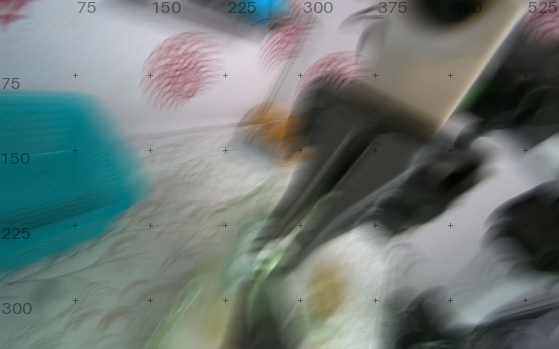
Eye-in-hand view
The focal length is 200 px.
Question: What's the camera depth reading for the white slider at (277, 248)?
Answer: Roughly 0.093 m.

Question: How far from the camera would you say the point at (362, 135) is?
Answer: Roughly 0.100 m.

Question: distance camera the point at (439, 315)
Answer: Roughly 0.403 m.

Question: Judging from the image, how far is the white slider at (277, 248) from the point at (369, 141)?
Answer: Roughly 0.067 m.

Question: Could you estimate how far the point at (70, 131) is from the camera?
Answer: Roughly 0.365 m.

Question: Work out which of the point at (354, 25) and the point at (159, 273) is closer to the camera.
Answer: The point at (159, 273).

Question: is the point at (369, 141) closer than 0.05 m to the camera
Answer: No.

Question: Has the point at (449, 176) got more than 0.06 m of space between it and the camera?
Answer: Yes.

